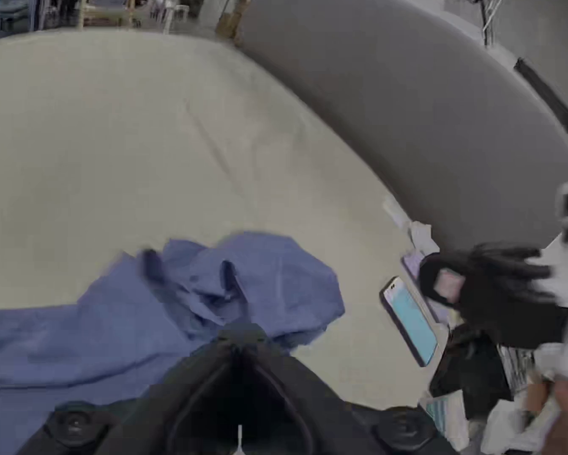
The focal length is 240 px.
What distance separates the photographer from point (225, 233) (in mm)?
294

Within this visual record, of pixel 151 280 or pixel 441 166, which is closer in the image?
pixel 151 280

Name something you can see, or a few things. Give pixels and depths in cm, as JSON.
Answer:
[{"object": "shirt", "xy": [102, 335], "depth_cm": 14.0}]

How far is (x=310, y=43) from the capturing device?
0.690 m

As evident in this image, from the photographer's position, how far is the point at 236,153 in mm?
410

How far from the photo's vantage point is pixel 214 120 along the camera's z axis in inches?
17.57

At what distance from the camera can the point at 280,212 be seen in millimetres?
372

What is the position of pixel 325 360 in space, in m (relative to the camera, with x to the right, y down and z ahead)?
(0.053, 0.155, 0.255)

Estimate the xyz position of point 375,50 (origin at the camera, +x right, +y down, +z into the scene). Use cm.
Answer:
(28.9, -50.6, 55.2)

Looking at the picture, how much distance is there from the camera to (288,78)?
0.804 meters

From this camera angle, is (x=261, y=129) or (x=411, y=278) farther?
(x=261, y=129)

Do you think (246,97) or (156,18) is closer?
(246,97)

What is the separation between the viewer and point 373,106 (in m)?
0.622

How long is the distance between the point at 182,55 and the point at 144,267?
2.611ft

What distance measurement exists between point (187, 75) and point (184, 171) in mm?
421

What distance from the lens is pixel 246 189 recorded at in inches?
14.34

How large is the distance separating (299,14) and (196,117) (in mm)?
678

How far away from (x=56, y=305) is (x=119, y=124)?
305 millimetres
